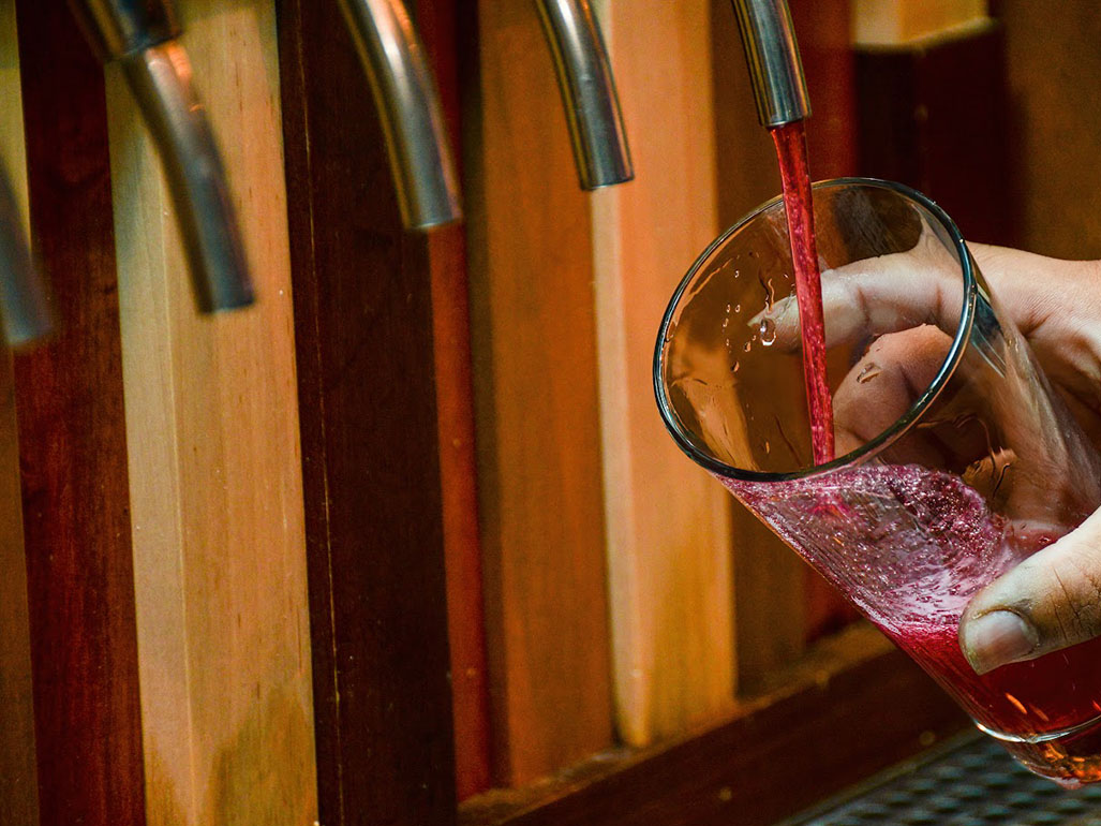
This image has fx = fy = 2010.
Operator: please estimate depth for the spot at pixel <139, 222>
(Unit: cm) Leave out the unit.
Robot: 48.7
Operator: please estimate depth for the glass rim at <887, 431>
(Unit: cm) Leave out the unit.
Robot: 42.4
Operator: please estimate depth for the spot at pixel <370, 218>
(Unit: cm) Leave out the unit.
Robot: 51.9
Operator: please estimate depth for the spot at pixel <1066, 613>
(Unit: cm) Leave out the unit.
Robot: 45.1
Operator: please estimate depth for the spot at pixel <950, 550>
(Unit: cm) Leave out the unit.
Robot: 45.7
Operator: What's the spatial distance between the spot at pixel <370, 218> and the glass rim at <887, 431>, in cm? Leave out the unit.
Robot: 16.4
